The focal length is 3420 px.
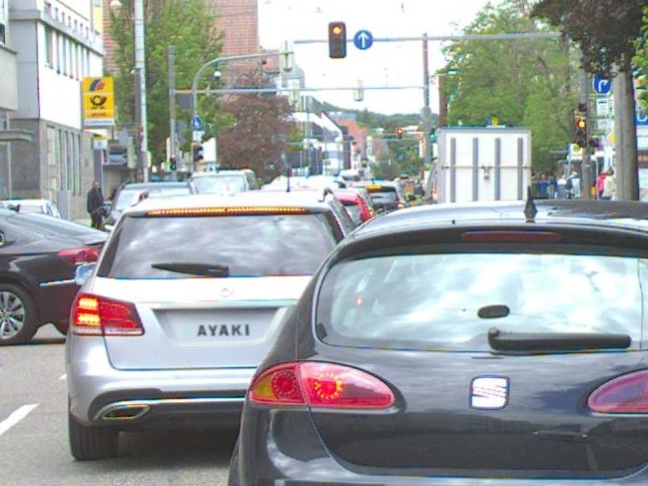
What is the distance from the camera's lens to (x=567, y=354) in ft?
31.3

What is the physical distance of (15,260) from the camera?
34.7 m

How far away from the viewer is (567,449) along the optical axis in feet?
30.9

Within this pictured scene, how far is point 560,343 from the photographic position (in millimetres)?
10103

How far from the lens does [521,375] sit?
951 cm

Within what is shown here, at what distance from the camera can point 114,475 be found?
1836cm

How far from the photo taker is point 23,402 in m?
25.7

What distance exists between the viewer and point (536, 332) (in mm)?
10098

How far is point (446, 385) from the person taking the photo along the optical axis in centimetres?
954
